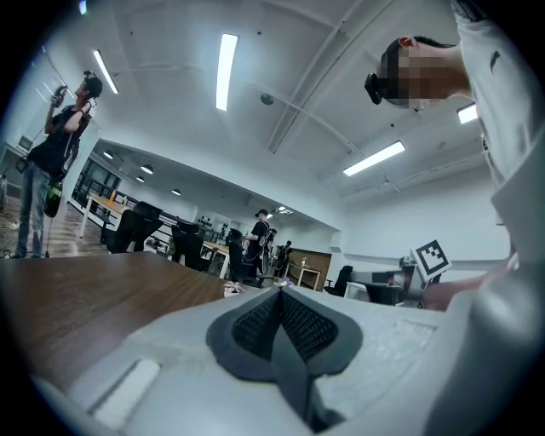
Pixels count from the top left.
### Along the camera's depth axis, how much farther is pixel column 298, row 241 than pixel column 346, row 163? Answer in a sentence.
The gap is 2.94 metres.

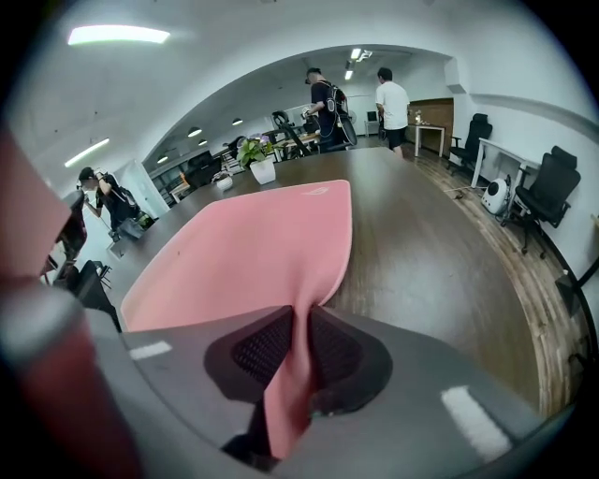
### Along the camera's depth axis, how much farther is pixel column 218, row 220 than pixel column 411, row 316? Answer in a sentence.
The gap is 0.17 metres.

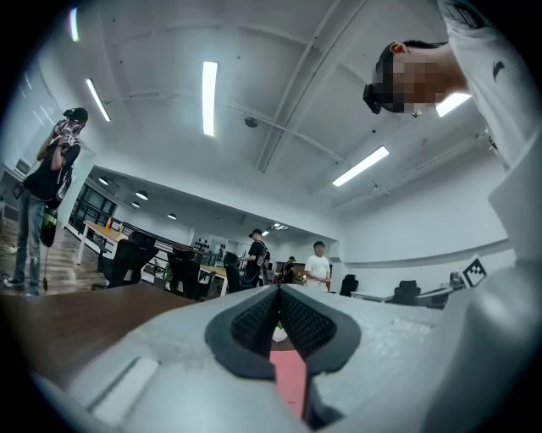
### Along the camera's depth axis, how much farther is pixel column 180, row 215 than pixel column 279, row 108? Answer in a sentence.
The gap is 2.41 metres.

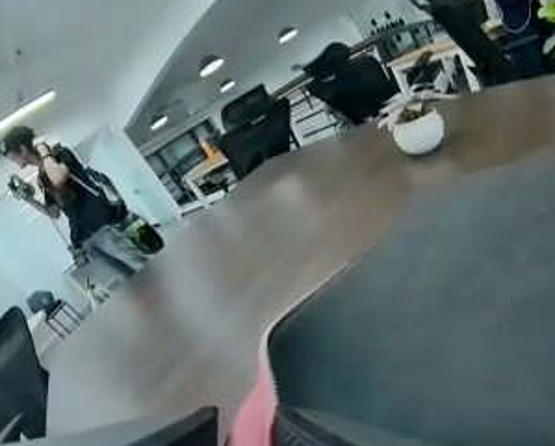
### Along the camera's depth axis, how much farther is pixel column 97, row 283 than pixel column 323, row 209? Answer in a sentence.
The gap is 2.22 metres.

